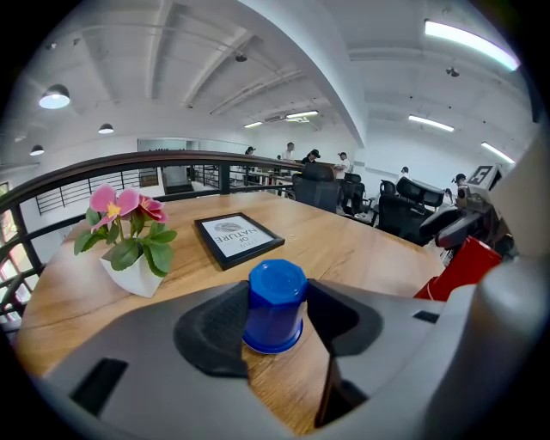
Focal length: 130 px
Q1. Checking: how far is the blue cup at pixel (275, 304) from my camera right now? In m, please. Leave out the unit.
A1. 0.078

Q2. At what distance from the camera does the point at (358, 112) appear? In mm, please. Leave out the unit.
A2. 2107

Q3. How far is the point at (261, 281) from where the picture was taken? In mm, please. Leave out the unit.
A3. 91

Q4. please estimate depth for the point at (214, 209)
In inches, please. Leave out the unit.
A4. 18.1

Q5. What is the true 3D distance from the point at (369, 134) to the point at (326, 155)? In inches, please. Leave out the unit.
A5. 63.8

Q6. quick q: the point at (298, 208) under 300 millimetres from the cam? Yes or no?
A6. No

